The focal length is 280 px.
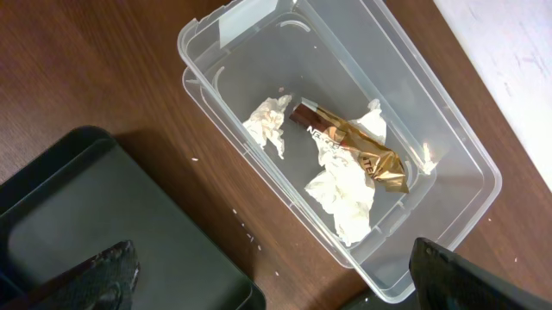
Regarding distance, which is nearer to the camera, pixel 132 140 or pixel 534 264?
pixel 132 140

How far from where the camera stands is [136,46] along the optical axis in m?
0.32

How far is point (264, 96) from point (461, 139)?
22.9 cm

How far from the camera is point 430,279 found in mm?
84

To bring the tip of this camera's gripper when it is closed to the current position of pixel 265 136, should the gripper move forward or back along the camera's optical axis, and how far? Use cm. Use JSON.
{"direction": "forward", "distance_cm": 21.8}

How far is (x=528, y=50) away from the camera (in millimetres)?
355

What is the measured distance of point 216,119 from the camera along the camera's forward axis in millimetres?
334

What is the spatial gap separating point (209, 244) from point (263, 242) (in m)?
0.07

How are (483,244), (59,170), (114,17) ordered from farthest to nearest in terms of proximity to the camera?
(483,244)
(114,17)
(59,170)

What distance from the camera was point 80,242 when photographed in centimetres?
29.7

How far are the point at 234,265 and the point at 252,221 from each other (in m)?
0.06

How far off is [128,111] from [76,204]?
11.4cm

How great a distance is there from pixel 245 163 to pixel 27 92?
0.24 metres

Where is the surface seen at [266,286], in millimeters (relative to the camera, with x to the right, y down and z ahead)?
(-14, 160, 342)

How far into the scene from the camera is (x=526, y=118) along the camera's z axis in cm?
41.0

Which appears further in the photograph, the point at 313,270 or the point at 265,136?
the point at 313,270

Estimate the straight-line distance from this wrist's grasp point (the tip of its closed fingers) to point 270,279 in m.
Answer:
0.28

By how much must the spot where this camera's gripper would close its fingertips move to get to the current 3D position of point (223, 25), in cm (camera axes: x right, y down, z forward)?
(-5.0, -15.9, 17.2)

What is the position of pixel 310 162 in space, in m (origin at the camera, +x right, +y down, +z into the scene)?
(0.043, 0.008, 0.354)

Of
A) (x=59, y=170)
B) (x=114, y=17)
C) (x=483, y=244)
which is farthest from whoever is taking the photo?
(x=483, y=244)

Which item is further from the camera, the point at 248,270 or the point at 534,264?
the point at 534,264

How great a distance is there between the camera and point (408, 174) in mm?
388

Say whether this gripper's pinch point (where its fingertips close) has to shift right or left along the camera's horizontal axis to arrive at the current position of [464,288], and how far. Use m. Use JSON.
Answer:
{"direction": "right", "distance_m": 0.048}

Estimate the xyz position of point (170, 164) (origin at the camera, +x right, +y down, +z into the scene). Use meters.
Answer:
(-0.123, 0.010, 0.322)

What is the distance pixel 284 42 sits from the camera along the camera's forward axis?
0.36 m

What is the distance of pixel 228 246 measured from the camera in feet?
1.09

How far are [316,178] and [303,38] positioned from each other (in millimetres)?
182
